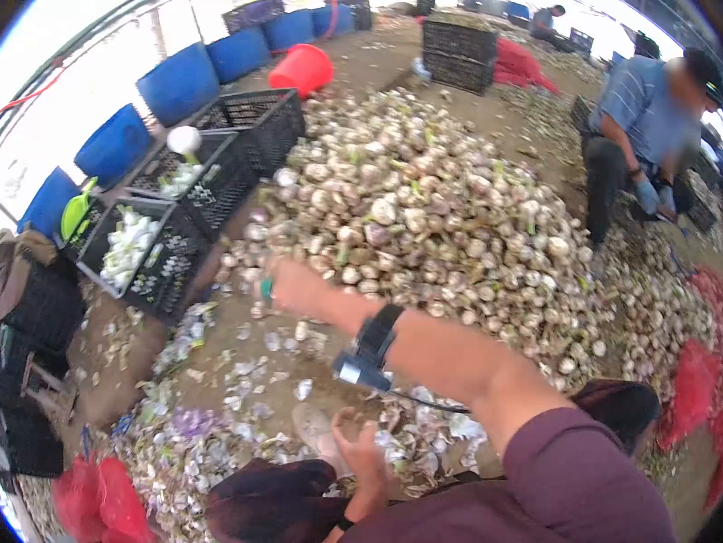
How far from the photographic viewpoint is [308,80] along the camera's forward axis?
3.399ft

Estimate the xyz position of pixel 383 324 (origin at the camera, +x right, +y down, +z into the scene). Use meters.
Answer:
(0.022, 0.054, 0.279)

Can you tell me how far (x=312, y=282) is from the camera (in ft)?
1.01

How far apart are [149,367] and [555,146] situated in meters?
2.15

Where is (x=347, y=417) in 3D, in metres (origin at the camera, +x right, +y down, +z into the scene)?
(-0.022, 0.232, 0.398)

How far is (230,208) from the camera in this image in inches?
32.75

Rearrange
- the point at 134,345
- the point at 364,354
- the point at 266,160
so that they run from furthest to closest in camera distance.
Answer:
1. the point at 266,160
2. the point at 134,345
3. the point at 364,354

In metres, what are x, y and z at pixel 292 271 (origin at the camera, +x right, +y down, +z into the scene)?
(-0.082, 0.000, 0.326)

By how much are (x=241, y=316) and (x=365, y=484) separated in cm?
68.7

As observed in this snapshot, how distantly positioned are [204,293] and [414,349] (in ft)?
2.69

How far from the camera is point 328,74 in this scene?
43.84 inches

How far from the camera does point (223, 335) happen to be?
80.0cm

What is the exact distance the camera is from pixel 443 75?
135.0 cm

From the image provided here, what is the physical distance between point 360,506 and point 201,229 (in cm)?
80.2

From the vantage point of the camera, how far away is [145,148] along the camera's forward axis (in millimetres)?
1247

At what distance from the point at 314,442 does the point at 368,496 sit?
1.172 ft

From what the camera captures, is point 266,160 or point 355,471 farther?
point 266,160

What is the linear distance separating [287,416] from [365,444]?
410 millimetres

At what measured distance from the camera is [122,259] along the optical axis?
2.086 feet

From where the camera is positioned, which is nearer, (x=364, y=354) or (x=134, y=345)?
(x=364, y=354)

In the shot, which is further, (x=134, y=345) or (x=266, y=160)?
(x=266, y=160)

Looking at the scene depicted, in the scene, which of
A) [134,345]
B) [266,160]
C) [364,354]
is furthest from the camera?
[266,160]

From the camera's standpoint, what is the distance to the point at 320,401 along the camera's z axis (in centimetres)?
68.5
